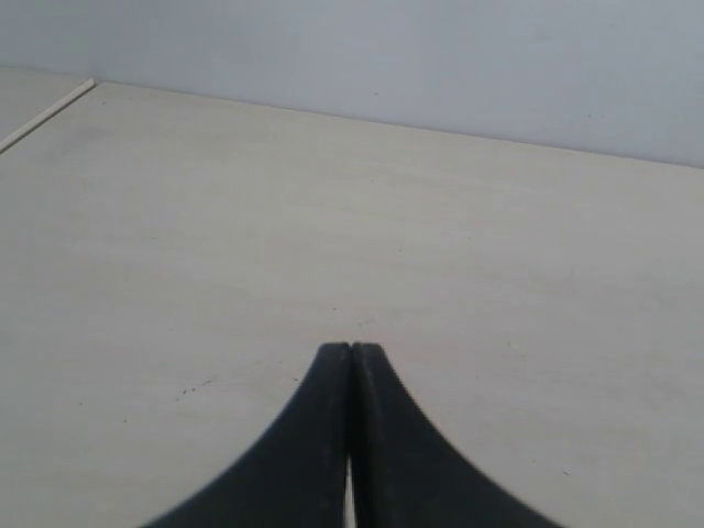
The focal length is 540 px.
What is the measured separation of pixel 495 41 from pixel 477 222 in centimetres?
22.0

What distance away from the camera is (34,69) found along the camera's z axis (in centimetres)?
67.6

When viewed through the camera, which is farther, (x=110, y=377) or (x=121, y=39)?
(x=121, y=39)

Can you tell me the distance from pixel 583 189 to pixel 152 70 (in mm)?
516

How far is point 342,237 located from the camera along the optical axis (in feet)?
1.524

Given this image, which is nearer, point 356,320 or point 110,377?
point 110,377

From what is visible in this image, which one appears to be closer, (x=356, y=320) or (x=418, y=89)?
(x=356, y=320)

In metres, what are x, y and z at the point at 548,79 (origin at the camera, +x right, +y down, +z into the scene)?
(0.222, -0.179, 0.610)

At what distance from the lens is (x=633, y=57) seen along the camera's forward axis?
58.5 centimetres

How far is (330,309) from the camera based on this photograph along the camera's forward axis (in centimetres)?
38.9

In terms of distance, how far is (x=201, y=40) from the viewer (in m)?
0.627

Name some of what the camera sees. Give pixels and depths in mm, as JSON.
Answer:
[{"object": "table", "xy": [221, 253], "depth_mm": 428}]

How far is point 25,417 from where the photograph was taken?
29.7cm

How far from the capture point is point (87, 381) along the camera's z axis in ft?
1.049

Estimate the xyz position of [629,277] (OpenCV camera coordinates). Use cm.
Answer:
(23.6, 3.2, 46.0)

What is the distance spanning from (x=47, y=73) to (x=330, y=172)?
0.396 m

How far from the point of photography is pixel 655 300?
17.29 inches

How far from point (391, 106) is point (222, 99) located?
208 mm
